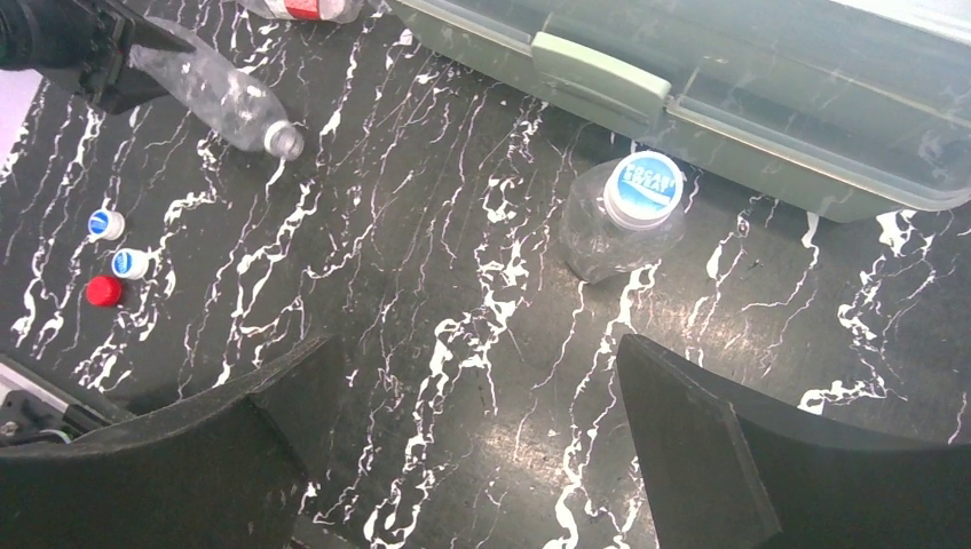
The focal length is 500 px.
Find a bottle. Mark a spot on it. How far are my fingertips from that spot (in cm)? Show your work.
Where the fingertips would meet: pixel (480, 343), depth ≈ 14.9 cm
Bottle: pixel (230, 100), depth ≈ 44.5 cm
Forward = object depth - fingertip depth = 44.5 - 14.9 = 29.6 cm
Right of the fingertips ≈ -22.9 cm
Down from the fingertips ≈ -18.1 cm
Distance = sqrt(forward^2 + right^2 + down^2) = sqrt(29.6^2 + (-22.9)^2 + (-18.1)^2) = 41.6 cm
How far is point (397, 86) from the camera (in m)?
0.472
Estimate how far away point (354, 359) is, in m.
0.450
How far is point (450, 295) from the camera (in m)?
0.437
